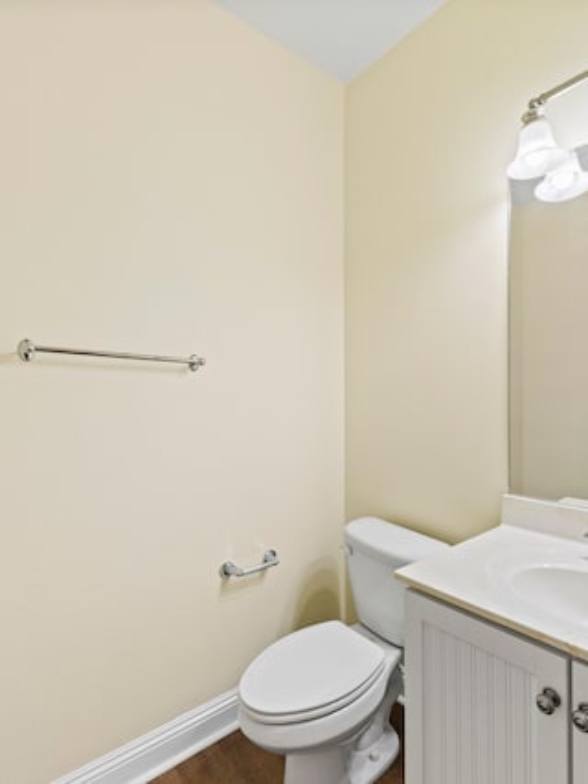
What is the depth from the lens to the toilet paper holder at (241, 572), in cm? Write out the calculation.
Opposite edges: (219, 574), (278, 557)
True span parallel to the image plane ~ 21.5 cm
Span in the image = sqrt((278 - 219)**2 + (574 - 557)**2) = 61 px
Focal length ~ 450 px
Depth = focal length * true span / span in the image = 450 * 21.5 / 61 = 158.6 cm
